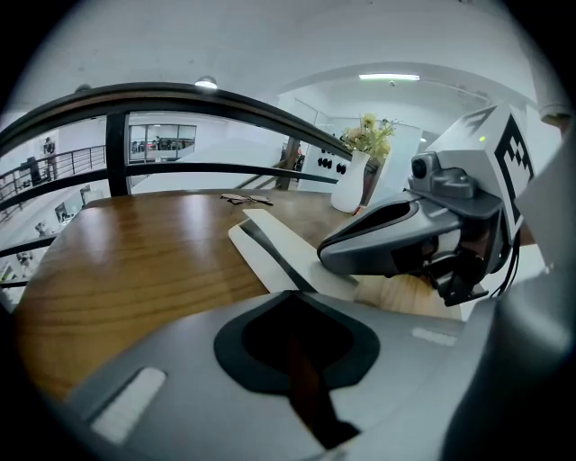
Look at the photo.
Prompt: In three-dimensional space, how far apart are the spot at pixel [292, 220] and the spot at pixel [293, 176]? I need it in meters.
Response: 0.405

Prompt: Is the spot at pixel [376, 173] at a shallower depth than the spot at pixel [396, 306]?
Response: no

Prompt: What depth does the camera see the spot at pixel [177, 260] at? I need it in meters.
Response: 0.123

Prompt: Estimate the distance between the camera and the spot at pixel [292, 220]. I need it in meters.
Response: 0.281

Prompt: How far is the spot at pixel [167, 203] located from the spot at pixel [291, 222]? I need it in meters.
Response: 0.260

